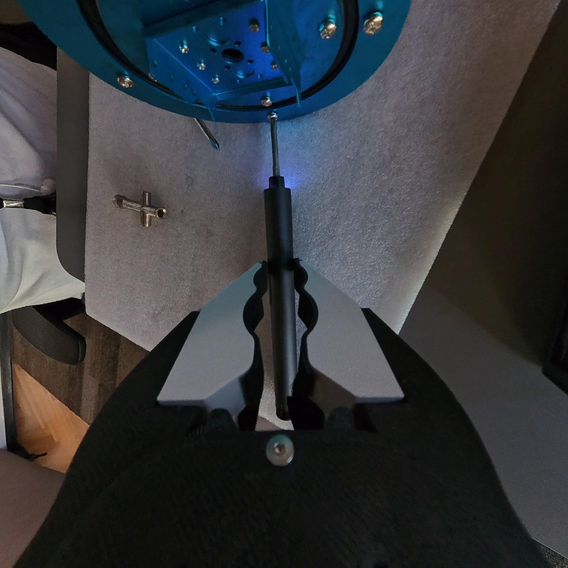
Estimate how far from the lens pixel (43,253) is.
11.6 in

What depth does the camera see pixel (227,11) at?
2.7 in

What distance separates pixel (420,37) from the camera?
4.5 in

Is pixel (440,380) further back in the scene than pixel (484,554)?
yes

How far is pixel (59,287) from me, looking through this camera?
13.9 in

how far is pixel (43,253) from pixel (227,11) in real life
14.3 in

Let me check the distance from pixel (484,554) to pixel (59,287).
19.0 in

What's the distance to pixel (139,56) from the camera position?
3.5 in

